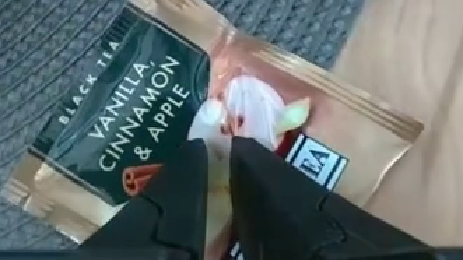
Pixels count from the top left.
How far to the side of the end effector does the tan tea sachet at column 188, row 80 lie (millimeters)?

Left 6 millimetres.

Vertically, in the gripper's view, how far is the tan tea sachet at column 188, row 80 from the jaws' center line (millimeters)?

Up 11 millimetres.

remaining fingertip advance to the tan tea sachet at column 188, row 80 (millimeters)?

Roughly 17 millimetres.

